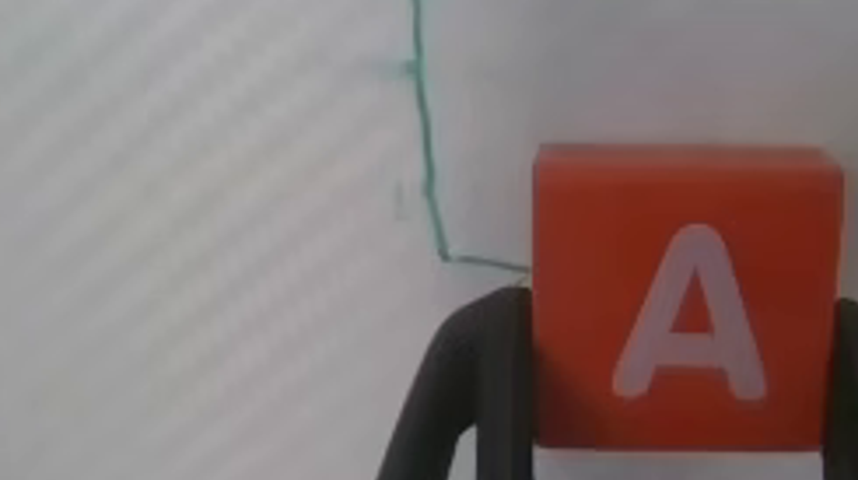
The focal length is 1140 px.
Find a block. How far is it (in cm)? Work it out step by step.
Position in the image: (684, 232)
Opposite edges: (534, 299), (835, 299)
Apparent span = 835 - 534 = 301 px
Real span ≈ 3.0 cm
Distance from the camera = focal length · real span / apparent span = 1140 · 3.0 / 301 = 11.4 cm
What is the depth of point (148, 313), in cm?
13.6
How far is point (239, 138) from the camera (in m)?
0.129
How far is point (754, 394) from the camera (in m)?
0.115
